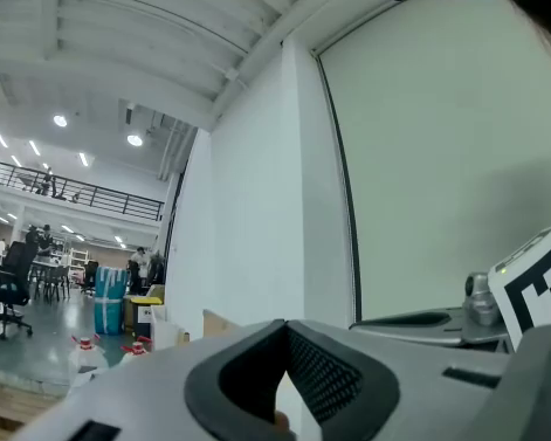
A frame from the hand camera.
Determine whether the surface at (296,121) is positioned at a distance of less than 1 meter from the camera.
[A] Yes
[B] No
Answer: A
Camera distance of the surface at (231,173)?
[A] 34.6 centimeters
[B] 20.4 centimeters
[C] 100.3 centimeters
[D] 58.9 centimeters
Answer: C
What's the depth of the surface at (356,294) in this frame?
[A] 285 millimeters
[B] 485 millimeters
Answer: B
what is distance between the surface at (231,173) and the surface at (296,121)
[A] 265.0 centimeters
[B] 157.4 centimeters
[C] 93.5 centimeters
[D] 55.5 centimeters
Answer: D
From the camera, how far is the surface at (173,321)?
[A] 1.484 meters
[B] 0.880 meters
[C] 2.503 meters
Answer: A
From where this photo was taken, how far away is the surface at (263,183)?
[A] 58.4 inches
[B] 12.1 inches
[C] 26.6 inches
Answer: C
